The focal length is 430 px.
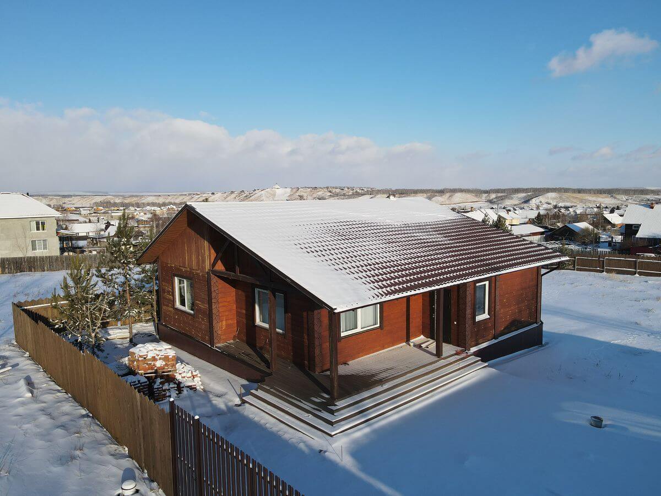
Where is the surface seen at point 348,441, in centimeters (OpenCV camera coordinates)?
(33, 356, 787)

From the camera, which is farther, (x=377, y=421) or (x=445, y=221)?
(x=445, y=221)

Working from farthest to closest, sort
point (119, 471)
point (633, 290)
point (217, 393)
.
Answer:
point (633, 290) → point (217, 393) → point (119, 471)

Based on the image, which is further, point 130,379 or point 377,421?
point 130,379

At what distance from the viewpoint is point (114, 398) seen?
7.52 meters

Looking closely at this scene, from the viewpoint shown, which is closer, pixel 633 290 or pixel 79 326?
pixel 79 326

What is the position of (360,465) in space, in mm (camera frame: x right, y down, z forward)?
(499, 3618, 7094)

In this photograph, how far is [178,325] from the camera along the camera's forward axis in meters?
14.5

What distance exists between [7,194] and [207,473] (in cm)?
5023

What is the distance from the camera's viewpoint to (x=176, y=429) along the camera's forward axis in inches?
239

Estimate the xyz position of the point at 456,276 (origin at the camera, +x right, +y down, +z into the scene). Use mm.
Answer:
(3327, 747, 11242)

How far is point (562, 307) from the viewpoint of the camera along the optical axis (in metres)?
20.9

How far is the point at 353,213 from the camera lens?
1496 centimetres

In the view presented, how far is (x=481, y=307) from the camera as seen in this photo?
13109 millimetres

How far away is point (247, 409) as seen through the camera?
949cm

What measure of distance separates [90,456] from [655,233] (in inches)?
2033

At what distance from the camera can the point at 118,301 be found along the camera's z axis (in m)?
17.0

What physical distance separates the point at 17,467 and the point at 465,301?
10.5 m

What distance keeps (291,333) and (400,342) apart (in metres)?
3.45

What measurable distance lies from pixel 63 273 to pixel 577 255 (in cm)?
3880

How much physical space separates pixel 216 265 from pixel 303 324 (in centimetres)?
360

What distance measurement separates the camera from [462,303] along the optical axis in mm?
12227

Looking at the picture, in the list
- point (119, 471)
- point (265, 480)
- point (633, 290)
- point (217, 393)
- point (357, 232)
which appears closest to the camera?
point (265, 480)
